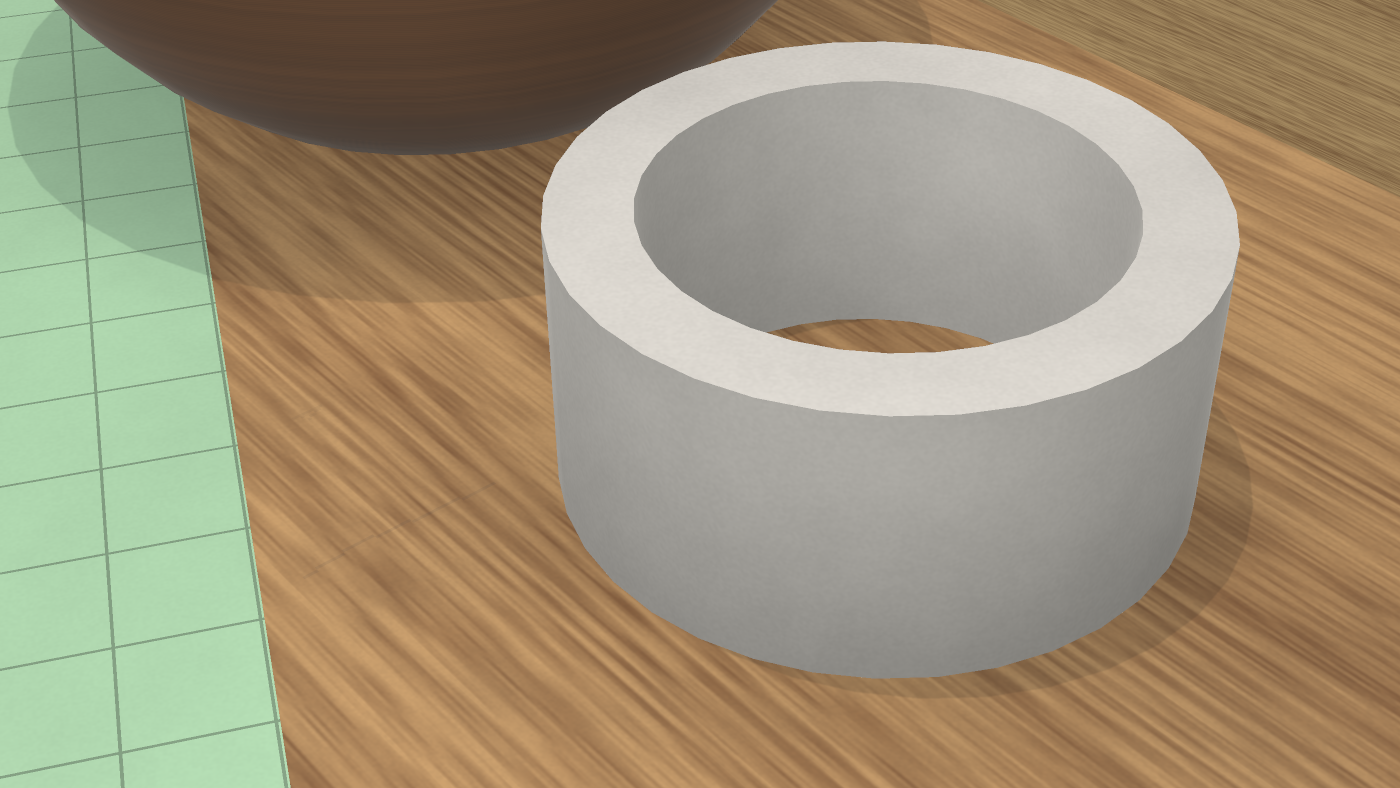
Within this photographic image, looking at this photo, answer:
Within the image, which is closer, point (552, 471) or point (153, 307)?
point (552, 471)

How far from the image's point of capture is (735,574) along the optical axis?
0.29m

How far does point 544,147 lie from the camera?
0.41 meters

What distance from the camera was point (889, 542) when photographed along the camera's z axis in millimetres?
277

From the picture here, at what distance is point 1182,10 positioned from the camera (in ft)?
5.86

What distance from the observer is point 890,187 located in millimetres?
347

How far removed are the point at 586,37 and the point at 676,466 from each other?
0.10 metres

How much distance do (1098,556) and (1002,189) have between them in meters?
0.08

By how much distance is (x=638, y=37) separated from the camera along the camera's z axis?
36.1 centimetres

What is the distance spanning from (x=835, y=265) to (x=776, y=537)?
88 mm

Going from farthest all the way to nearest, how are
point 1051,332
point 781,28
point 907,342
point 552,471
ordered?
1. point 781,28
2. point 907,342
3. point 552,471
4. point 1051,332

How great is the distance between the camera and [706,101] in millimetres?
330

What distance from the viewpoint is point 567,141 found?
1.363ft

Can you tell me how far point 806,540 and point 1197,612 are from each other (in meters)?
0.07

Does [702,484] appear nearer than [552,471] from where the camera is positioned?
Yes

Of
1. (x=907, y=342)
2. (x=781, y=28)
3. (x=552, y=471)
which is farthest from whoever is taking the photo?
(x=781, y=28)

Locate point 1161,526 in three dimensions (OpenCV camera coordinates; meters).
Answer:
(0.068, 0.020, 0.300)

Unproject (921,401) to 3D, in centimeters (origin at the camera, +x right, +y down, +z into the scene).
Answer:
(2.9, 0.1, 26.6)

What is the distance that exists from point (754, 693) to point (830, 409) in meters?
0.05

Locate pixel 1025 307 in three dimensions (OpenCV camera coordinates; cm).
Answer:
(5.6, -1.5, 34.9)

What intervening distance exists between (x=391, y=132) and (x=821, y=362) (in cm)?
13.2

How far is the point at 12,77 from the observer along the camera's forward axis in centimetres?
44.0

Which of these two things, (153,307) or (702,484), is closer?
(702,484)
